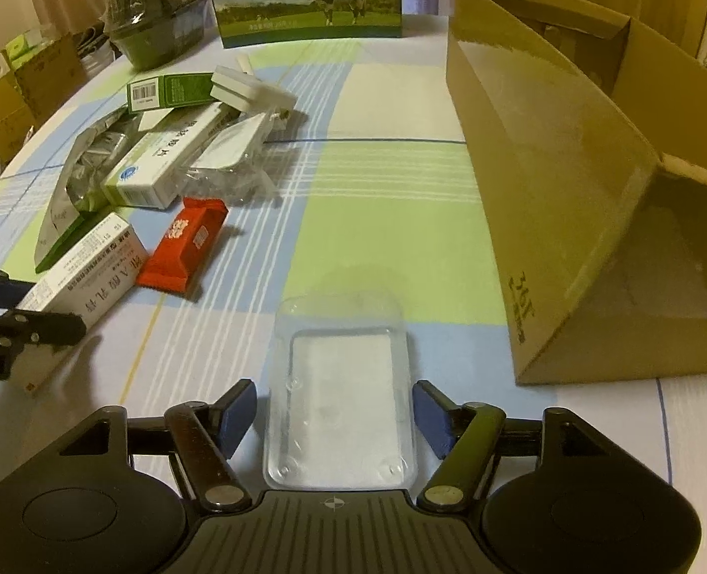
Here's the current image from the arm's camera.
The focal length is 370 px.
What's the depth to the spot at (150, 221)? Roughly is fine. 10 inches.
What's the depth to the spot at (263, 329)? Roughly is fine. 8 inches.
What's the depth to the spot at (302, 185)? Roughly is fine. 10 inches.
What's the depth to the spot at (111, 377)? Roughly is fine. 7 inches.
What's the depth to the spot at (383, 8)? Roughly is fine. 16 inches.
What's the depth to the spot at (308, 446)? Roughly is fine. 6 inches.
